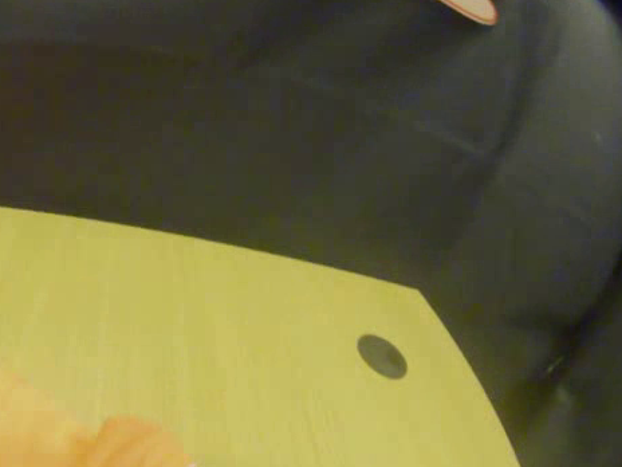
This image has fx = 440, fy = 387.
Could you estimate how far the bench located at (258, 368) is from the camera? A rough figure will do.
About 27cm
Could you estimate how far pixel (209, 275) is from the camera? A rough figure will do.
About 34cm
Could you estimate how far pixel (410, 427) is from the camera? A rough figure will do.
About 29cm
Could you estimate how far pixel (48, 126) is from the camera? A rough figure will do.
About 33cm
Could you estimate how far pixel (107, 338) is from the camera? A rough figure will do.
About 23cm
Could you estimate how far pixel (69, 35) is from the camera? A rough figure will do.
About 31cm
